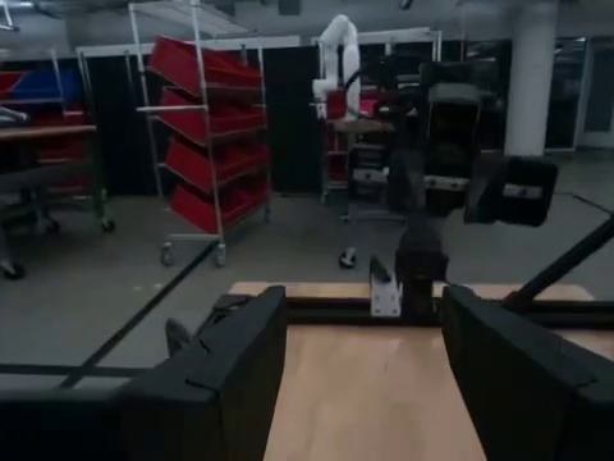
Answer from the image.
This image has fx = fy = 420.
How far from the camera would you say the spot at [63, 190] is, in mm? The spot at [63, 190] sits about 3812 mm away.
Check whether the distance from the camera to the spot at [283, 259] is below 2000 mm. No.
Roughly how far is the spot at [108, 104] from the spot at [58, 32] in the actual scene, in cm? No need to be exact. Somewhere around 91 cm.
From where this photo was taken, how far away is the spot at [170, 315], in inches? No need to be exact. The spot at [170, 315] sits about 93 in away.
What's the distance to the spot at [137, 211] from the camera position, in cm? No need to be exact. About 461 cm from the camera.
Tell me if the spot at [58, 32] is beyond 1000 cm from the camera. No.
